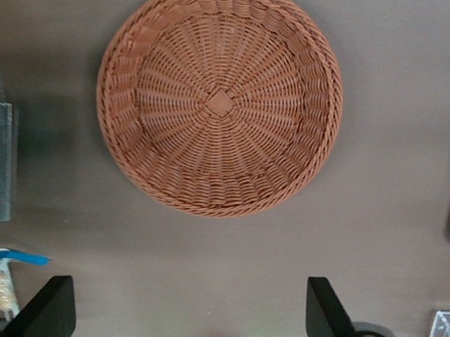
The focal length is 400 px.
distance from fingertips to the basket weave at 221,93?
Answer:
37.5 cm
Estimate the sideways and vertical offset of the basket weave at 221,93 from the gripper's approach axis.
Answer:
right 1.3 cm / up 7.3 cm
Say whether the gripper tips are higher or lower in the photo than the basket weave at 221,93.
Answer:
lower
